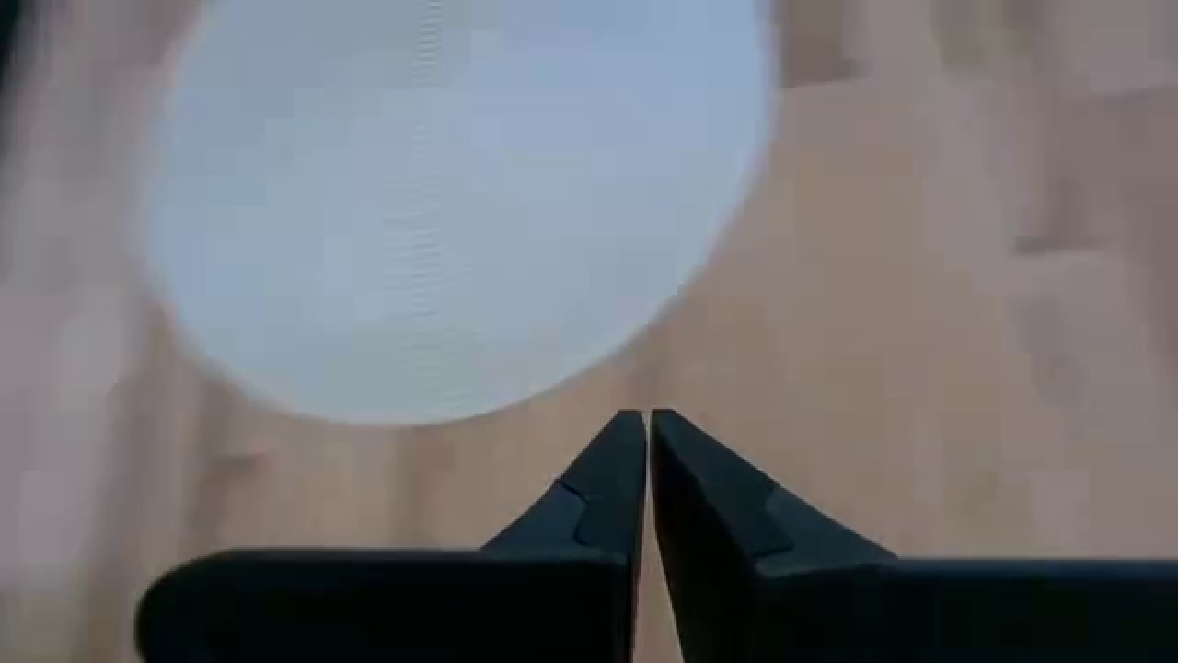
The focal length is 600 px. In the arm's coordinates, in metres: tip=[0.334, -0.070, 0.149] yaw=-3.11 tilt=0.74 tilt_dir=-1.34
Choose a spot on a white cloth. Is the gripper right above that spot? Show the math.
White cloth: at (455, 172)
Spot straight below the gripper: (683, 519)
Offset right in the image ≈ -0.109 m
Offset up in the image ≈ 0.175 m
Image right, in the arm's axes = (cos(yaw), sin(yaw)) = (cos(-3.11), sin(-3.11)) = (-1.000, -0.032)
Image up, in the arm's axes = (-sin(yaw), cos(yaw)) = (0.032, -1.000)
Move = offset right × image right + offset up × image up = -0.109 × (-1.000, -0.032) + 0.175 × (0.032, -1.000) = (0.115, -0.172) m
Target = tip + move = (0.334, -0.070) + (0.115, -0.172) = (0.449, -0.242) m
Distance to move = √(0.115² + (-0.172)²) = 0.207 m
Lined up (within 0.02 m)? 0.207 ≥ 0.02, so no
